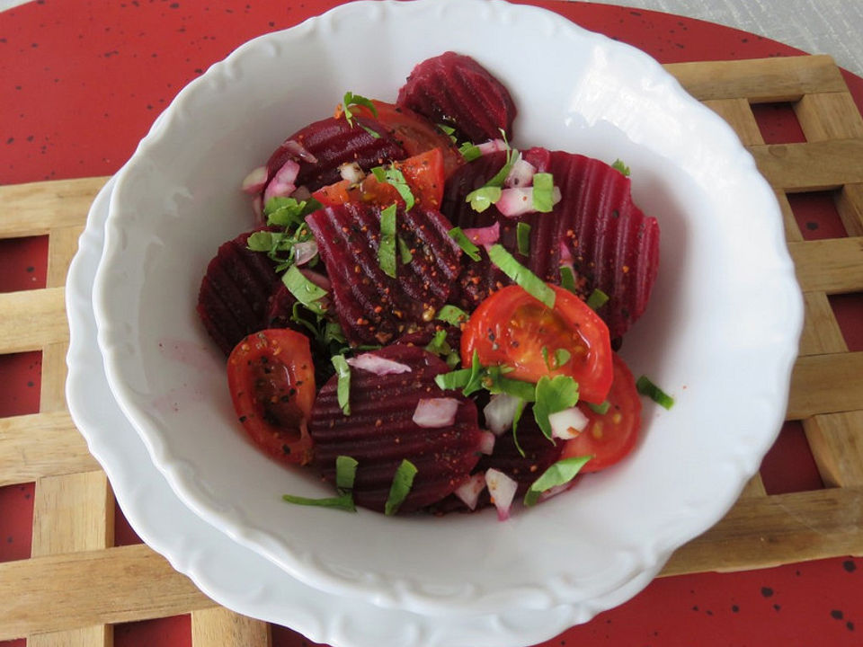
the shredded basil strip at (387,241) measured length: 17 mm.
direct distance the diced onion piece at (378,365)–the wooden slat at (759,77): 194 mm.
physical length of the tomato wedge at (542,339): 37 mm.
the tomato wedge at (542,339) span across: 24 mm.
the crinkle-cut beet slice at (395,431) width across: 42 mm.
